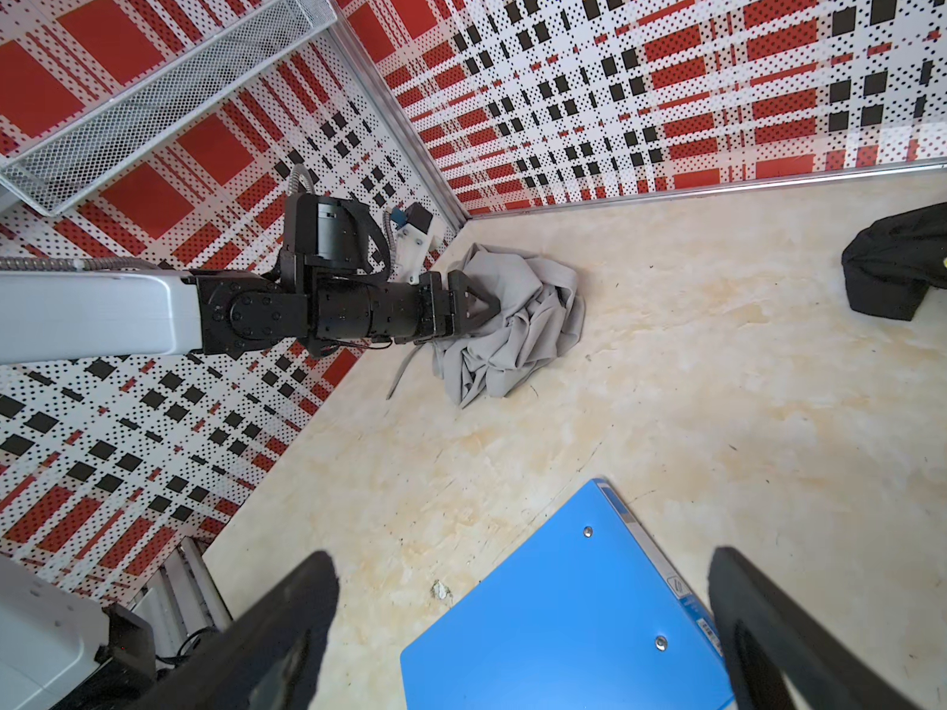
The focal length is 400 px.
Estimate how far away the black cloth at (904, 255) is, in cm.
33.6
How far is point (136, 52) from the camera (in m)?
0.520
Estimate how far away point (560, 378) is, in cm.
47.1
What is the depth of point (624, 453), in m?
0.377
